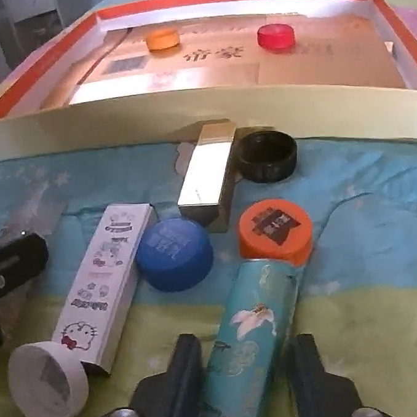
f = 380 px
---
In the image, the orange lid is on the right.
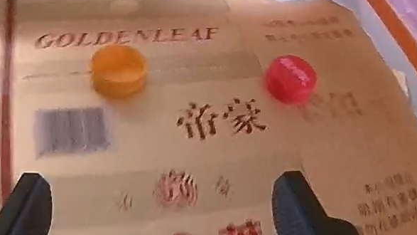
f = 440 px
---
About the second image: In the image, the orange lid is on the left.
